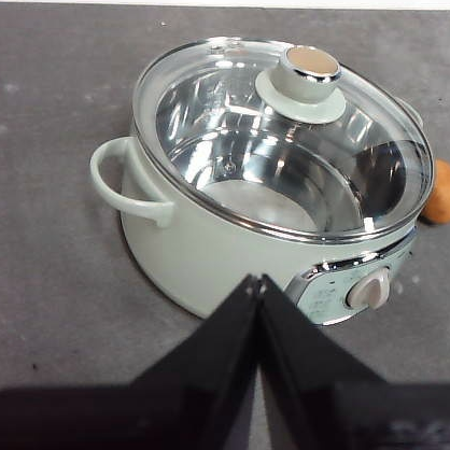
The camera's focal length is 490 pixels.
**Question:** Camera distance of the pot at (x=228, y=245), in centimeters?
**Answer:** 31.3 cm.

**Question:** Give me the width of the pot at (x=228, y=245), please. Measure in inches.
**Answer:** 9.0 in.

